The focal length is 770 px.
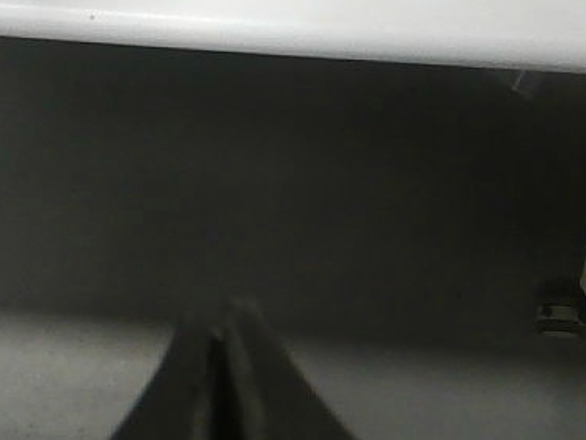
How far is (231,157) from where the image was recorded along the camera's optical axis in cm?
118.4

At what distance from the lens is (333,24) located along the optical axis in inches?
15.50

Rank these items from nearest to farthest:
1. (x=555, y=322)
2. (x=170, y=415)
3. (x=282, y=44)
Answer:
(x=170, y=415)
(x=282, y=44)
(x=555, y=322)

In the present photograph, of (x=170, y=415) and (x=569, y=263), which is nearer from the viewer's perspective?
(x=170, y=415)

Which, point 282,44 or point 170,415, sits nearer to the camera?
point 170,415

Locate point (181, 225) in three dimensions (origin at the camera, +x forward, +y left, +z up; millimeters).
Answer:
(1154, 167, -9)

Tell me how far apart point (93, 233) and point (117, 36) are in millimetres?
786

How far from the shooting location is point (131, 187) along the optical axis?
1.164 m

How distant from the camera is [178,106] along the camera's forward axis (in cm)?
119.9

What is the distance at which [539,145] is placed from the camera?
1.211 m

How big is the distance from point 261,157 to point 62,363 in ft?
1.377

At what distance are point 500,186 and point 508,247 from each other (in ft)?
0.304

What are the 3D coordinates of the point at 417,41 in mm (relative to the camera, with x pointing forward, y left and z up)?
(395, -63, 90)

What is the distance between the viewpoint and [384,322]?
1135 millimetres

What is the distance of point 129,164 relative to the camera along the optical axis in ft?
3.845

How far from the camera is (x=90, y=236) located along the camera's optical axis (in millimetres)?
1142

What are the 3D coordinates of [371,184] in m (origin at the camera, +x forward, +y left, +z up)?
(1.184, -0.118, 0.054)

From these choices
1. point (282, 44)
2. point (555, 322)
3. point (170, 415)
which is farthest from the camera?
point (555, 322)

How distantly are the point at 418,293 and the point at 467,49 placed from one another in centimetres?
77.9

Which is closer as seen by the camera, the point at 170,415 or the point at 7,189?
the point at 170,415

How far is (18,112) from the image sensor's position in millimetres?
1181

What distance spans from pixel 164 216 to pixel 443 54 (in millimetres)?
809

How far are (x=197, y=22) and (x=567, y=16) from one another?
0.187m
